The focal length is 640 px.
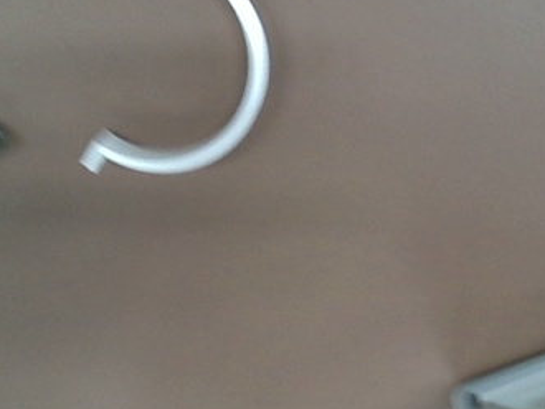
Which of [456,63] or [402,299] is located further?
[402,299]

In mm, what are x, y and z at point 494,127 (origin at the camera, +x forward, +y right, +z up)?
(467, 164, 56)

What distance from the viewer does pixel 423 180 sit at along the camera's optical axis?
1.597 ft

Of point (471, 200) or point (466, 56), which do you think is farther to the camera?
point (471, 200)

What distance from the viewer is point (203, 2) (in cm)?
45.6

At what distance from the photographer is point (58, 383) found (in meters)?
0.594

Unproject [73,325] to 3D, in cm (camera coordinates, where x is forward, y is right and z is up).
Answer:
(56.9, -17.6, -10.8)

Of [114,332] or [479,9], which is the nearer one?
[479,9]

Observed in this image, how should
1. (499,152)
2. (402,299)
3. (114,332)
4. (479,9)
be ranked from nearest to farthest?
(479,9) → (499,152) → (402,299) → (114,332)

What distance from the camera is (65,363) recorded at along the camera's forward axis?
0.585 meters

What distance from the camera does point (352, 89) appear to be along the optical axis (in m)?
0.467

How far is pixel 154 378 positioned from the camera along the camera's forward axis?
1.908ft

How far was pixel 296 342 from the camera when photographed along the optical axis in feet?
1.812

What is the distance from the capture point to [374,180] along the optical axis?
0.491 meters

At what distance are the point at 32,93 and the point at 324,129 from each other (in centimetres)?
22.3

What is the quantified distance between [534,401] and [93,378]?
38.6cm

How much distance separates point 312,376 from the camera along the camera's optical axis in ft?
1.850

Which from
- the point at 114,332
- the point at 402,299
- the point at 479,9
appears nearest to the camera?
the point at 479,9

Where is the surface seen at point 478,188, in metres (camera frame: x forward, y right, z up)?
(0.485, 0.158, 0.012)

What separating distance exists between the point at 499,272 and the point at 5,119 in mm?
408

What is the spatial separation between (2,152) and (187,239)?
6.34 inches

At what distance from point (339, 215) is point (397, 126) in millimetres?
83

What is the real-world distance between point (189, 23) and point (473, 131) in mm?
220
